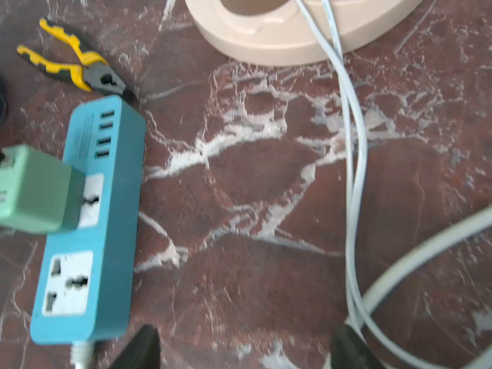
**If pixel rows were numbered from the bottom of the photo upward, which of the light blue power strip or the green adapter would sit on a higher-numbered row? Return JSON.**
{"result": "the green adapter"}

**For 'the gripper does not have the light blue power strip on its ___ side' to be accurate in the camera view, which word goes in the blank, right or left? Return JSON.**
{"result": "right"}

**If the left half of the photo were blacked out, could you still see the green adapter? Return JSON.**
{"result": "no"}

